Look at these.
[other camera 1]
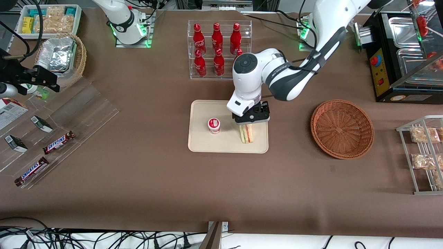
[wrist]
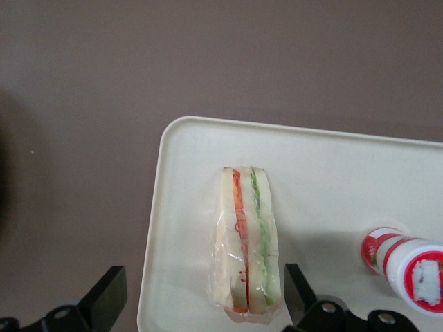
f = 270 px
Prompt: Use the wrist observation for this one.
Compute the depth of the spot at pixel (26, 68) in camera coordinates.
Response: approx. 34.5 cm

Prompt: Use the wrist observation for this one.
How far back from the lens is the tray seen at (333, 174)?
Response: approx. 28.8 cm

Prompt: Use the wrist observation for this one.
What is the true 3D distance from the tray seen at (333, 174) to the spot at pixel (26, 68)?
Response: approx. 40.1 cm

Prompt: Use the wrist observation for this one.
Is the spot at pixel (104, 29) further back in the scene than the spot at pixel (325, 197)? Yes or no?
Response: yes

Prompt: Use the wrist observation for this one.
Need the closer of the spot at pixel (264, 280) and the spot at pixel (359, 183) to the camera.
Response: the spot at pixel (264, 280)

